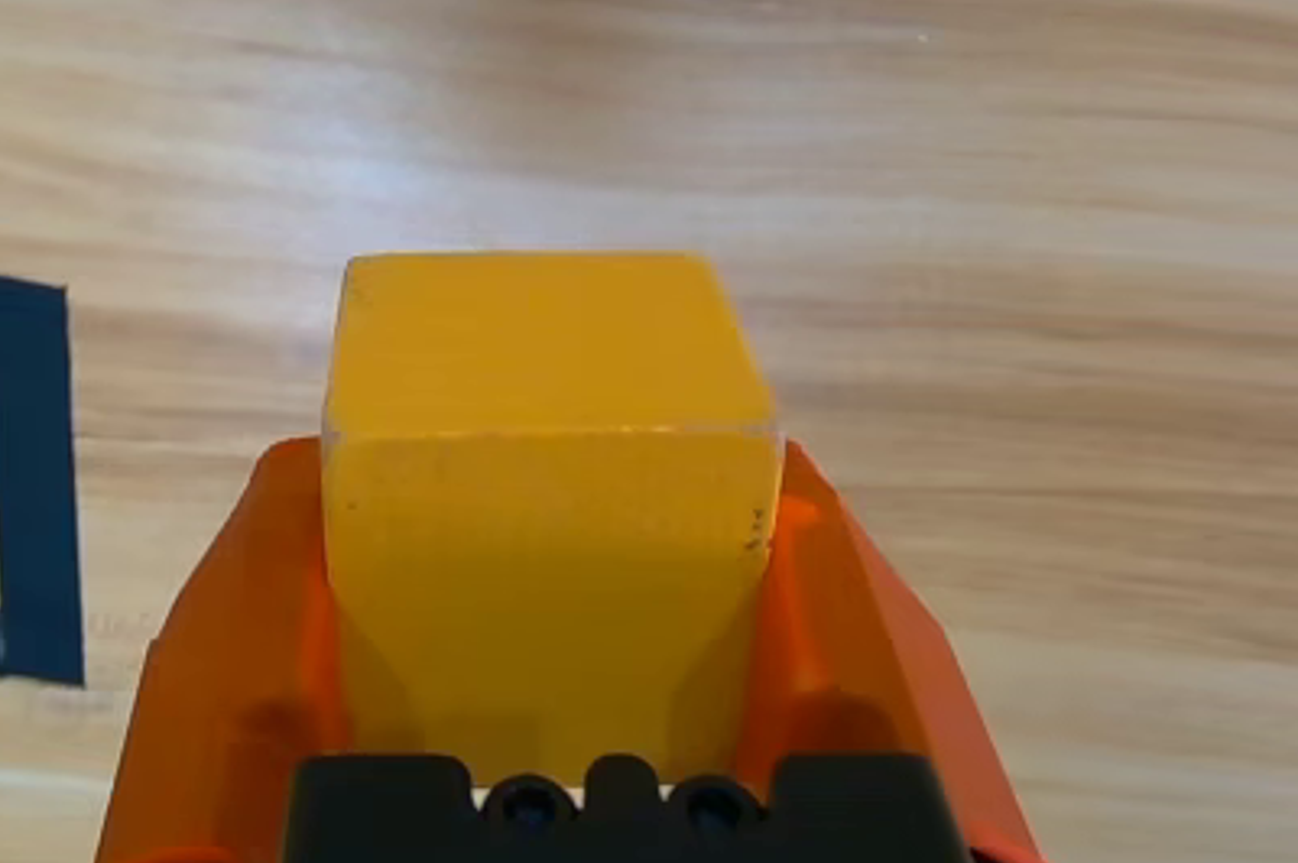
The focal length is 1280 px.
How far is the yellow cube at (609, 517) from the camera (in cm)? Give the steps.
True size: about 4.0 cm
Edges: (326, 517), (770, 517)
Apparent size = 770 - 326 = 444 px
Distance from the camera = focal length * true size / apparent size = 1280 * 4.0 / 444 = 11.5 cm
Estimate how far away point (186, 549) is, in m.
0.291
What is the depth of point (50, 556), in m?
0.292
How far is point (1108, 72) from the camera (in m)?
0.241
